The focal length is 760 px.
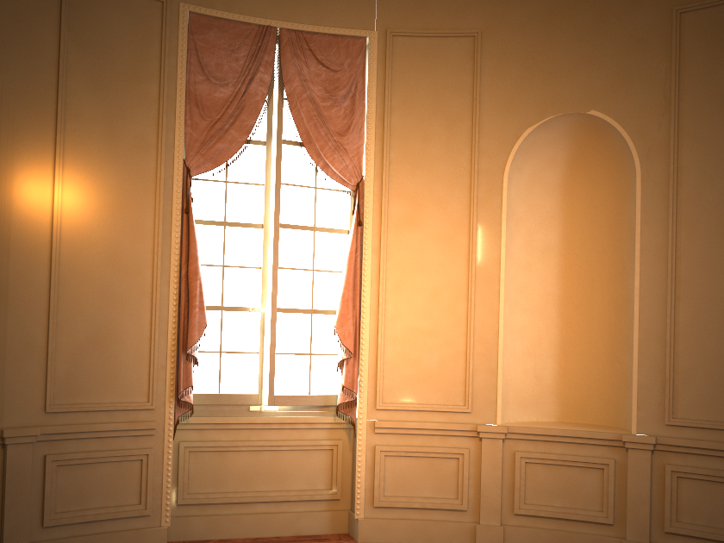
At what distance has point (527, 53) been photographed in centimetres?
565

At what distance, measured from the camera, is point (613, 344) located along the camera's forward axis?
219 inches

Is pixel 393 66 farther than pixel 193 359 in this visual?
Yes

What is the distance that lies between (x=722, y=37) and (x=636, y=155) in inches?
35.4

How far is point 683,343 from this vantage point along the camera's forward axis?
197 inches

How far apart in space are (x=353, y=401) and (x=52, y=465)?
6.80 ft

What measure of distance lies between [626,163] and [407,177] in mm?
1585

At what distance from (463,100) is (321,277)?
1683 mm

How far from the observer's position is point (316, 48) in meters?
5.73

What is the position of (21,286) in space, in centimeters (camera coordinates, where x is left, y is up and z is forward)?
(207, -9, 472)

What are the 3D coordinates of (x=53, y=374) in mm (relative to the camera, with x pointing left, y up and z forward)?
(1932, -646, 4796)

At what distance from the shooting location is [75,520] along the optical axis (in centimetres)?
481

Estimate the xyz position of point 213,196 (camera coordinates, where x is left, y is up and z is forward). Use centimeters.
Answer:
(109, 54, 567)

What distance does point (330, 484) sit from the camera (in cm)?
573

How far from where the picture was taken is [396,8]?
5.82 meters

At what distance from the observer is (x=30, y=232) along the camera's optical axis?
4.77 meters

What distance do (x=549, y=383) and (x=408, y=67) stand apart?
8.54 feet

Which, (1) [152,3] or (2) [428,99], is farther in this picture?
(2) [428,99]

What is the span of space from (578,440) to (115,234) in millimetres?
3455

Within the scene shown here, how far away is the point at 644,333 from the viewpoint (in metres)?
5.14
